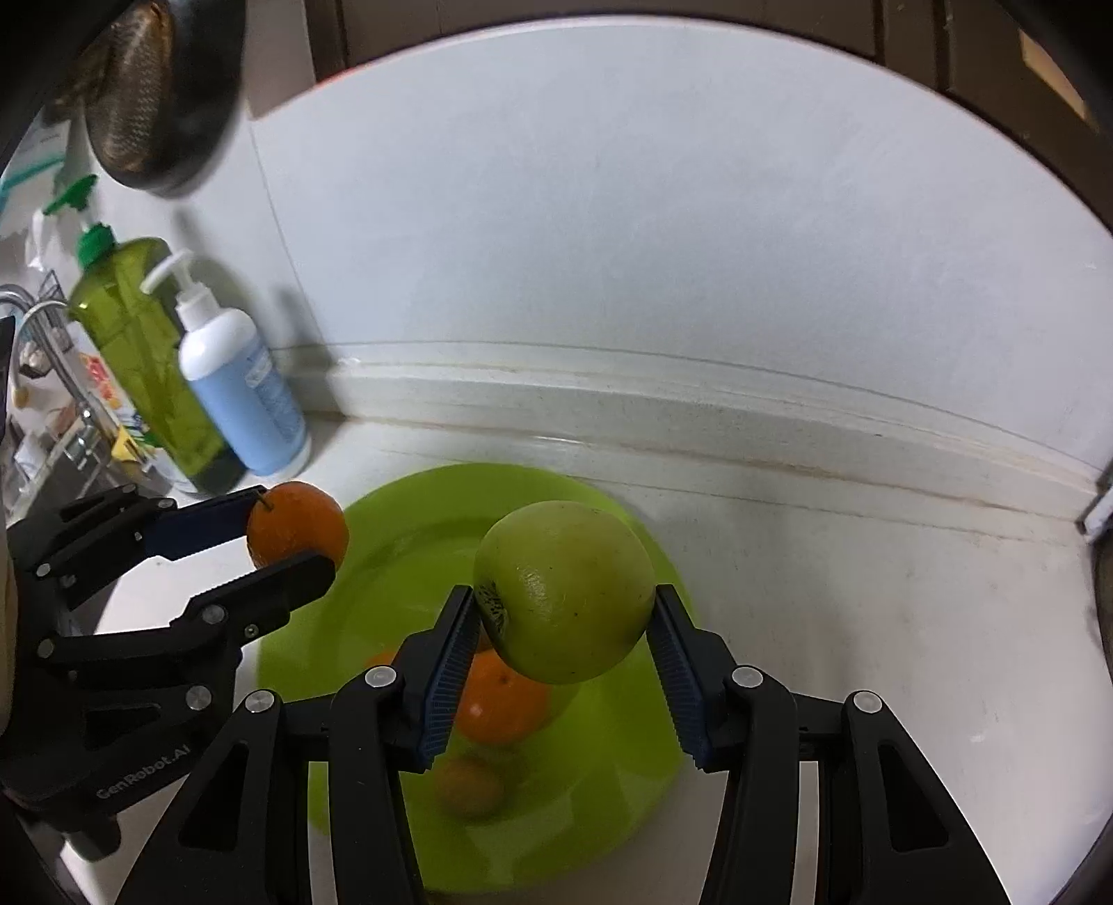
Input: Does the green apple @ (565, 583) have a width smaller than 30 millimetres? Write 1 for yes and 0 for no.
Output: 0
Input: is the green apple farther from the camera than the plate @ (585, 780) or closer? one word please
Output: closer
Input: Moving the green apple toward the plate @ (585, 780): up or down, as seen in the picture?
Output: down
